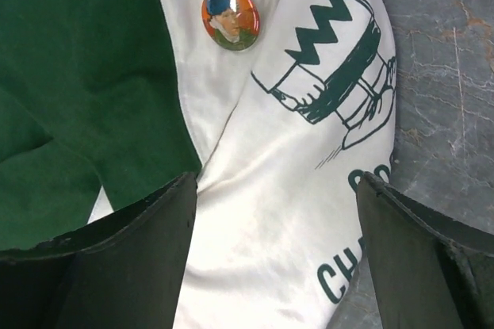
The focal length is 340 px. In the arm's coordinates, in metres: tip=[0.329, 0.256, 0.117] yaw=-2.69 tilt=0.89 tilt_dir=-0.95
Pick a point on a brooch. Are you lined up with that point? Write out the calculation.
Brooch: at (231, 17)
Going straight down, the gripper lands at: (300, 163)
Error right in the image: about -0.046 m
Error up in the image: about 0.097 m
Image right, in the arm's axes = (cos(yaw), sin(yaw)) = (cos(-2.69), sin(-2.69)) = (-0.900, -0.436)
Image up, in the arm's axes = (-sin(yaw), cos(yaw)) = (0.436, -0.900)
Move = error right * image right + error up * image up = -0.046 * (-0.900, -0.436) + 0.097 * (0.436, -0.900) = (0.084, -0.067) m
Target = tip + move = (0.329, 0.256) + (0.084, -0.067) = (0.413, 0.189) m
Length of the move = sqrt(0.084^2 + (-0.067)^2) = 0.107 m
Lined up (within 0.02 m)? 0.107 >= 0.02, so no
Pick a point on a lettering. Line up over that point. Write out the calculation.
Lettering: at (323, 272)
Going straight down, the gripper lands at: (300, 163)
Error right in the image: about 0.014 m
Error up in the image: about -0.078 m
Image right, in the arm's axes = (cos(yaw), sin(yaw)) = (cos(-2.69), sin(-2.69)) = (-0.900, -0.436)
Image up, in the arm's axes = (-sin(yaw), cos(yaw)) = (0.436, -0.900)
Move = error right * image right + error up * image up = 0.014 * (-0.900, -0.436) + (-0.078) * (0.436, -0.900) = (-0.047, 0.064) m
Target = tip + move = (0.329, 0.256) + (-0.047, 0.064) = (0.282, 0.320) m
Length of the move = sqrt((-0.047)^2 + 0.064^2) = 0.079 m
Lined up already (within 0.02 m)? 0.079 >= 0.02, so no
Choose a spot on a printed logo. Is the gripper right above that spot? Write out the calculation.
Printed logo: at (334, 68)
Going straight down, the gripper lands at: (300, 163)
Error right in the image: about 0.022 m
Error up in the image: about 0.059 m
Image right, in the arm's axes = (cos(yaw), sin(yaw)) = (cos(-2.69), sin(-2.69)) = (-0.900, -0.436)
Image up, in the arm's axes = (-sin(yaw), cos(yaw)) = (0.436, -0.900)
Move = error right * image right + error up * image up = 0.022 * (-0.900, -0.436) + 0.059 * (0.436, -0.900) = (0.006, -0.063) m
Target = tip + move = (0.329, 0.256) + (0.006, -0.063) = (0.335, 0.193) m
Length of the move = sqrt(0.006^2 + (-0.063)^2) = 0.063 m
Lined up (within 0.02 m)? 0.063 >= 0.02, so no
